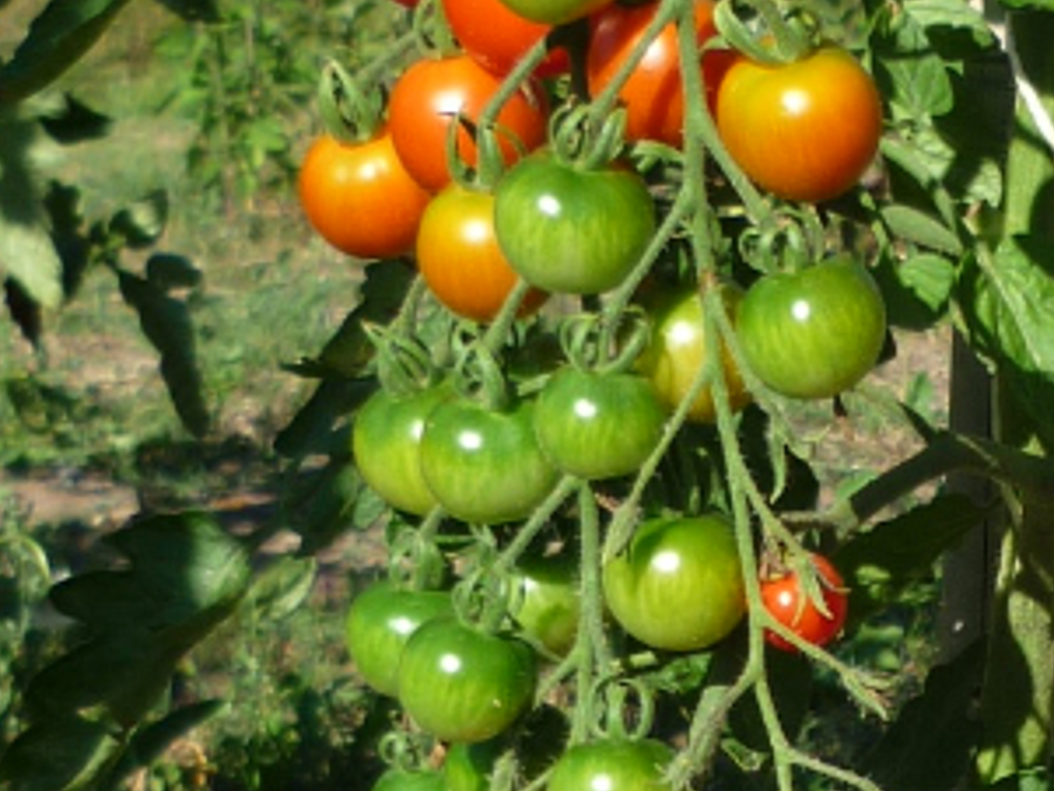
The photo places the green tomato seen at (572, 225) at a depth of 66.0 cm.
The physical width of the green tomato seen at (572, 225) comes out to 2.7 cm.
